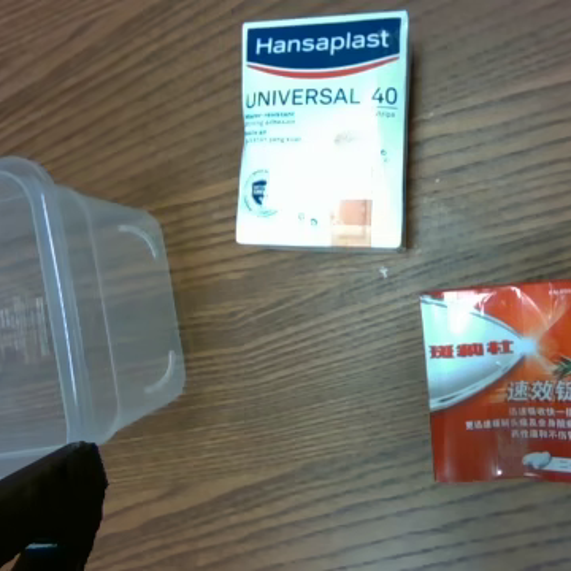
[request] Which way should you move, and how far in each direction, so you point directly at the white Hansaplast box at <325, 64>, in m? Format: JSON Count right and down as positive.
[reply] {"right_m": -0.008, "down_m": -0.065}
[request] So how far away from us is the white Hansaplast box at <325, 64> in this picture, in m? Format: JSON
[reply] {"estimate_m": 0.234}
